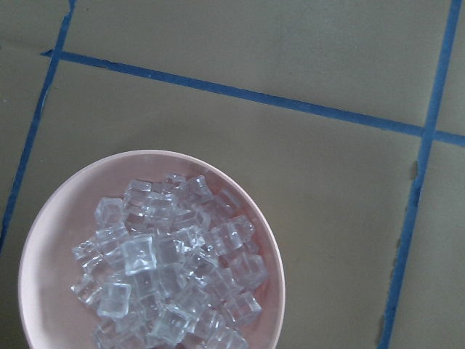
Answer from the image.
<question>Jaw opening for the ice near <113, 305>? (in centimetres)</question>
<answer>2.3 centimetres</answer>
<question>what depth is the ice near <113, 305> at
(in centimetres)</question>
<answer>27.6 centimetres</answer>
